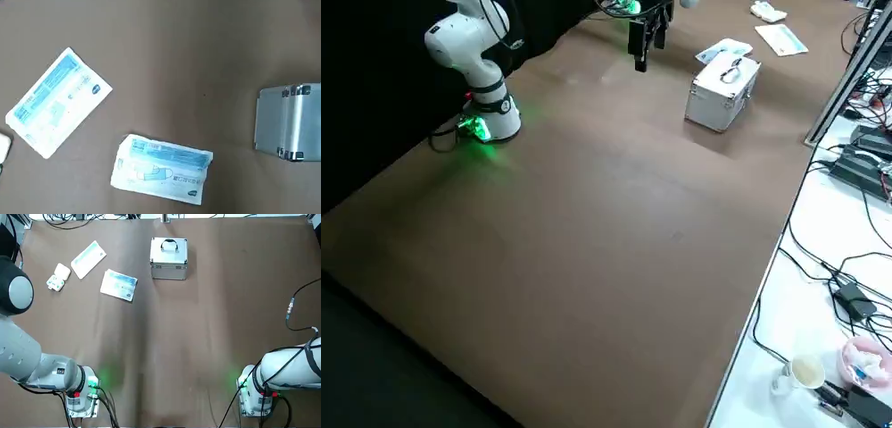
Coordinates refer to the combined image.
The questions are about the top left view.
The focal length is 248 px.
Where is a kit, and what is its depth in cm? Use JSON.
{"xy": [295, 121], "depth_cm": 49.0}
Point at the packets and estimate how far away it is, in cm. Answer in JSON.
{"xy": [161, 169], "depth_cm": 63.3}
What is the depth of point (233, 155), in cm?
64.8
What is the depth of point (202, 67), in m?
0.616
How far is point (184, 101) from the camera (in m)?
0.626
